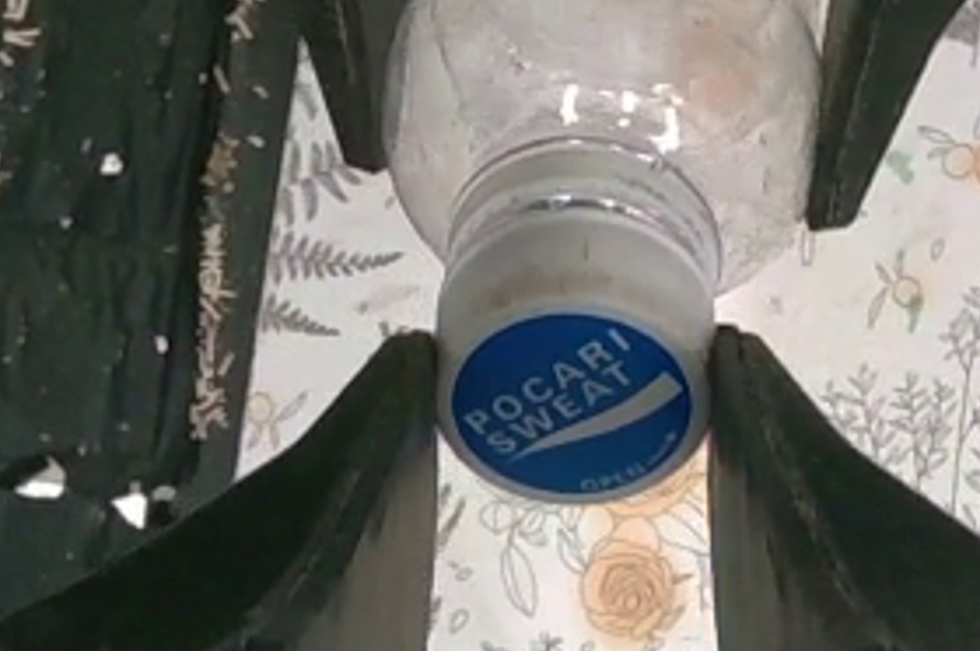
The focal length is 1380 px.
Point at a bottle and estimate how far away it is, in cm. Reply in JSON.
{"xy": [603, 71], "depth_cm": 16.2}
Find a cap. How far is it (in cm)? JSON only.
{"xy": [572, 309], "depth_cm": 13.5}
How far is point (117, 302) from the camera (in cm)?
38.9
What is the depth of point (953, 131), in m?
0.385
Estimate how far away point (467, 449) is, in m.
0.145
